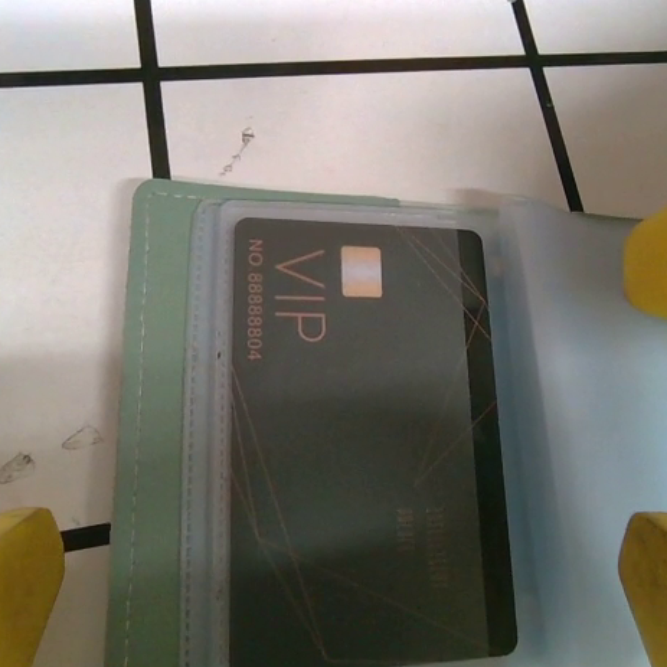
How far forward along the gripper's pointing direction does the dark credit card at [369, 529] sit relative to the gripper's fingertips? Around 1.0 centimetres to go.
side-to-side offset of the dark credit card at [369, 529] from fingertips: 0.5 centimetres to the right, roughly.
